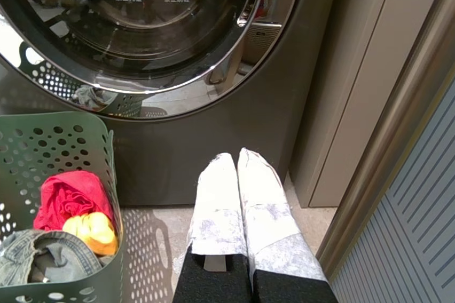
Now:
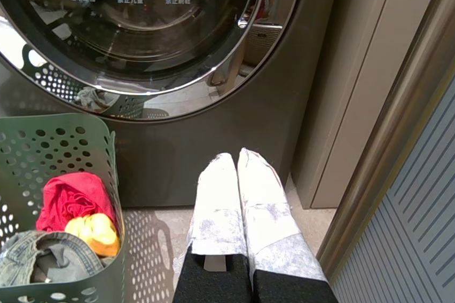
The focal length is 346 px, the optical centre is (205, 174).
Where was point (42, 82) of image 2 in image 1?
[40, 80]
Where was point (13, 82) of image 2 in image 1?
[10, 80]
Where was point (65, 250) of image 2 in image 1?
[63, 250]
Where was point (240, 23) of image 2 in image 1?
[239, 21]
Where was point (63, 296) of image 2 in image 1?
[61, 296]
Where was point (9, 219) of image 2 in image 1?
[7, 218]
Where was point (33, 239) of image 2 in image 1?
[31, 238]
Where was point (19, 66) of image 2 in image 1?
[16, 64]
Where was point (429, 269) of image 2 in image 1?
[428, 270]
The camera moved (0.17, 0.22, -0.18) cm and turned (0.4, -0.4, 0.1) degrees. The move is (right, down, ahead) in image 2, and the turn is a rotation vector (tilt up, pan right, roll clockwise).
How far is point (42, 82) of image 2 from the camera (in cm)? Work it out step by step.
Same point in image 1: (40, 80)
Lens distortion: small
With the camera's turn undone = (40, 80) rotated by (-0.4, 0.4, -0.1) degrees = (43, 83)
Parallax in x = 43 − 42 = 1 px, too small to triangulate
Estimated depth ≈ 61.0 cm
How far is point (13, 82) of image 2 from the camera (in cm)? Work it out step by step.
Same point in image 1: (10, 80)
Lens distortion: small
With the camera's turn undone = (10, 80) rotated by (-0.4, 0.4, -0.1) degrees = (13, 83)
Parallax in y = 83 − 82 = 1 px, too small to triangulate
Estimated depth ≈ 61.9 cm
